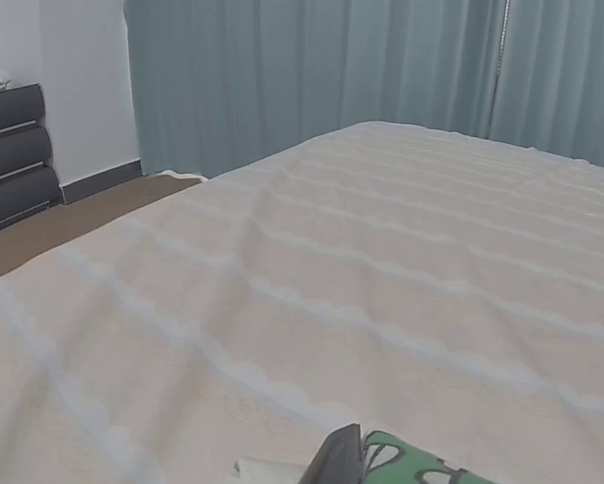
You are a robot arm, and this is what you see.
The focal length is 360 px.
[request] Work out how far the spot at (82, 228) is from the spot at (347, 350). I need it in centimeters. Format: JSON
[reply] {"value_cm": 154.5}
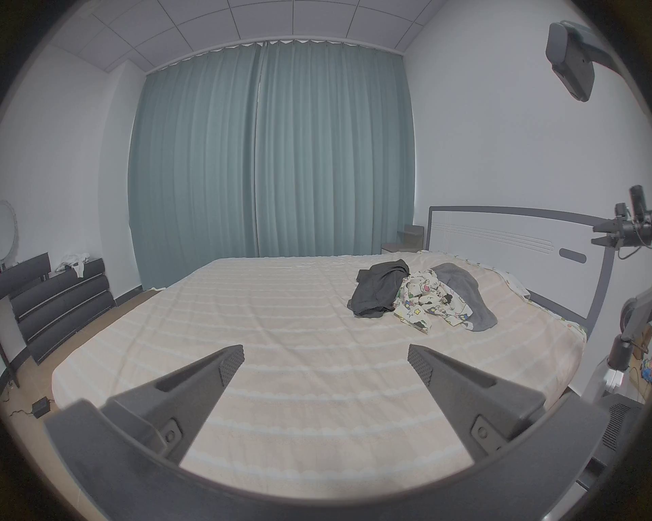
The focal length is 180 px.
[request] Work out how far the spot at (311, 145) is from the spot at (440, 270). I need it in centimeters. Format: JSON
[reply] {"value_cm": 154.0}
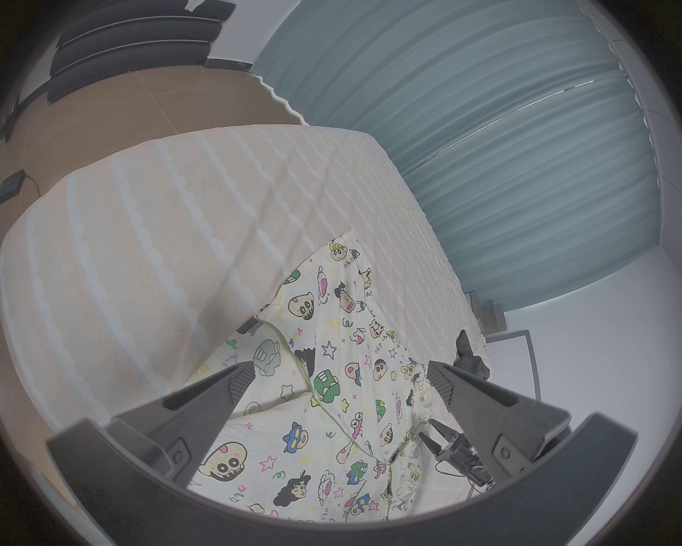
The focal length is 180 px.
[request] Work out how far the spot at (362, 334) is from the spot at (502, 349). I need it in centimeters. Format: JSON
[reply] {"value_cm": 173.7}
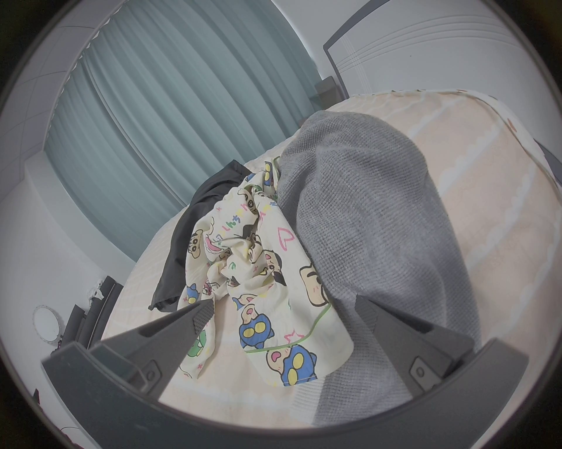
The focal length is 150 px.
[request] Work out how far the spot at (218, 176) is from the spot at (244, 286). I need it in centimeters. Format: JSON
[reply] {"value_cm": 26.6}
